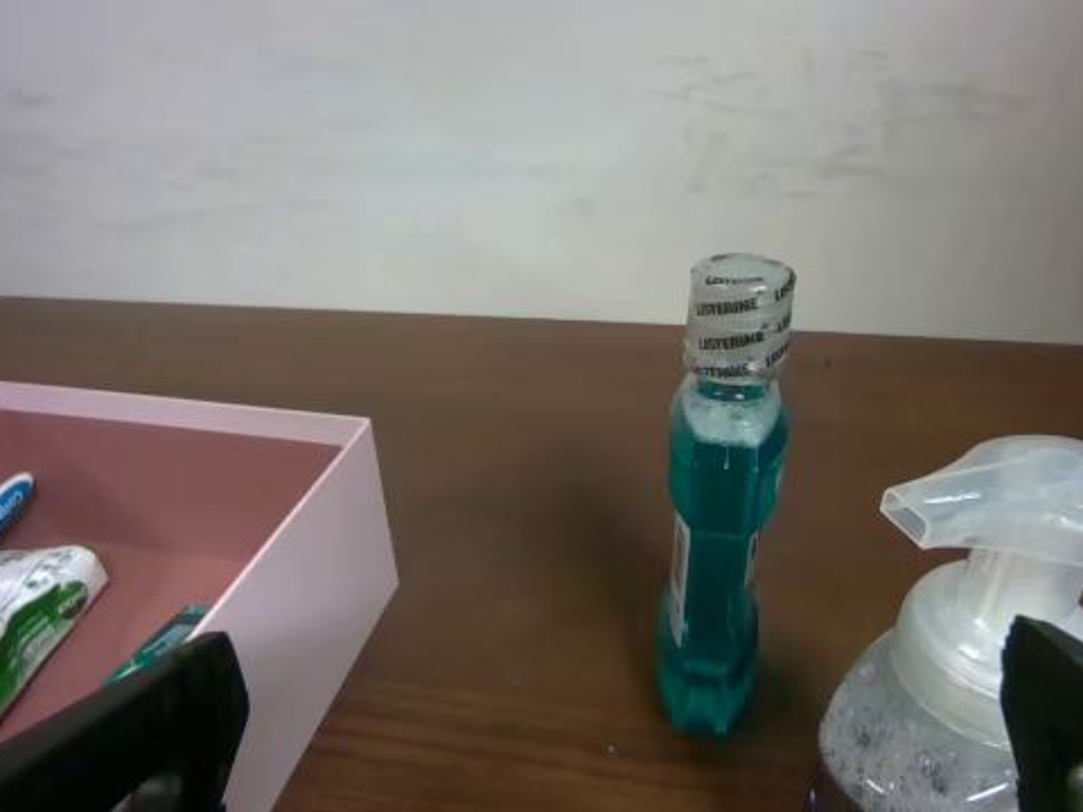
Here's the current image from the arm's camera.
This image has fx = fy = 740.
The blue mouthwash bottle near [727, 409] stays put while the small bottle near [1039, 499] is moved to it. Is that move closer to the camera or farther from the camera?
Farther
I need the blue mouthwash bottle near [727, 409] at the small bottle near [1039, 499]. Do I move it left or right in the picture?
Right
Is the blue mouthwash bottle near [727, 409] under 2cm across? Reply YES or NO.
NO
